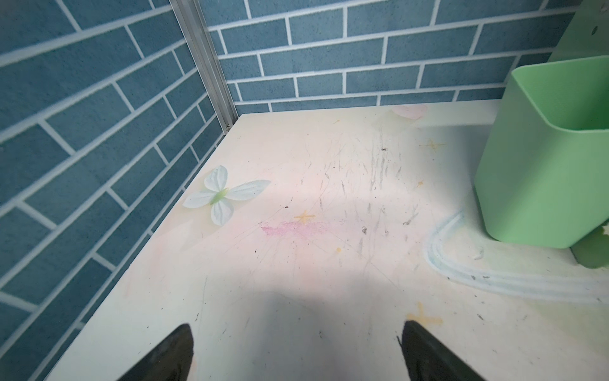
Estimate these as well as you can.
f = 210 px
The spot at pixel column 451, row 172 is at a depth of 251 millimeters.
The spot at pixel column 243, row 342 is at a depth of 170 millimeters.
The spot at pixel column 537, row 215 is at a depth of 150 millimeters.
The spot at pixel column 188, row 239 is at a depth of 252 millimeters.
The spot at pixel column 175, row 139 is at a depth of 371 millimeters.
